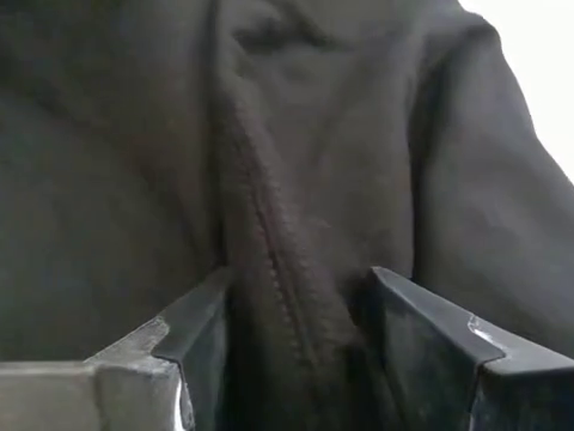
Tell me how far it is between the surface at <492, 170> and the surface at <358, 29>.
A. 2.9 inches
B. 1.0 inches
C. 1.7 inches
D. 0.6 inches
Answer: A.
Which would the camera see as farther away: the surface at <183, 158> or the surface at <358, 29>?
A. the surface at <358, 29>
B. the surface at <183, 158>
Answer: A.
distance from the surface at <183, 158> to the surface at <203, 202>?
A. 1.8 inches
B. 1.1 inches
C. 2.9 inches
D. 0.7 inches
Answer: D.
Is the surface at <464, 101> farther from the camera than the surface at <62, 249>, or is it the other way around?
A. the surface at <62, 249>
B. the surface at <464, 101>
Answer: B.
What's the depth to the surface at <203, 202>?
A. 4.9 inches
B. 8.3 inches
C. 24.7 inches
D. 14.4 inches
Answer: A.
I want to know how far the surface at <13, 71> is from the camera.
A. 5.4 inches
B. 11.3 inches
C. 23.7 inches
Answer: A.
